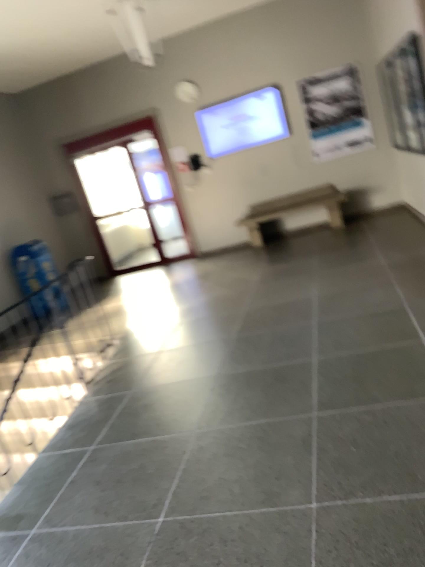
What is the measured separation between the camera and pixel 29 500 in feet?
8.50

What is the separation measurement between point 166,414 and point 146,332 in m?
1.78

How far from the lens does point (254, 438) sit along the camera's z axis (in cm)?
250

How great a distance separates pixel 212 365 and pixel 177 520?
1.55 m

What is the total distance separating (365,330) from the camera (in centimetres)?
337

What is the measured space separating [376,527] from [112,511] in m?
1.22

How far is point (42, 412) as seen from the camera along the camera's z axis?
4617 mm

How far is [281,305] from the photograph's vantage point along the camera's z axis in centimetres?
436

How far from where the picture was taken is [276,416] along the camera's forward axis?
2.64 m

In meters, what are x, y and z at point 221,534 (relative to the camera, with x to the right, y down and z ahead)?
(0.03, 1.02, 1.94)

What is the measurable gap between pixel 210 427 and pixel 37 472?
3.51 ft

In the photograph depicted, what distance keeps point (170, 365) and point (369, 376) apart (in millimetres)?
1639

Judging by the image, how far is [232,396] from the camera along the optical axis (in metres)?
3.02

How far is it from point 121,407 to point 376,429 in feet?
5.88

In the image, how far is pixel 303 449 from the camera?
7.52 ft

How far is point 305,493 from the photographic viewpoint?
6.59ft

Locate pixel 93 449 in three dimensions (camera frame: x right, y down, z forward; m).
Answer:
(-0.73, 1.02, 2.89)

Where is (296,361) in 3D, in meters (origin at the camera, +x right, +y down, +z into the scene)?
(0.56, 0.53, 3.22)
